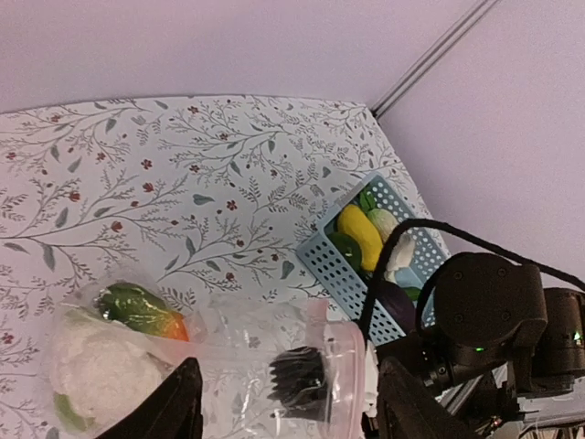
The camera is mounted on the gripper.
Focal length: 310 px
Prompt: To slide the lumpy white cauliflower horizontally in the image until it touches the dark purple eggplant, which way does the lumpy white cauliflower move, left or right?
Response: right

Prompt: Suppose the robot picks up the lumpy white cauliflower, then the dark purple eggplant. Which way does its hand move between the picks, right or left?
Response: right

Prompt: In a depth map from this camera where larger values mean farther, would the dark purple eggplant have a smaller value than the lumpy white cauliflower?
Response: no

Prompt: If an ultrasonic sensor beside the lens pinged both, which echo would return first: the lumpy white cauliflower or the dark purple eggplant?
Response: the lumpy white cauliflower

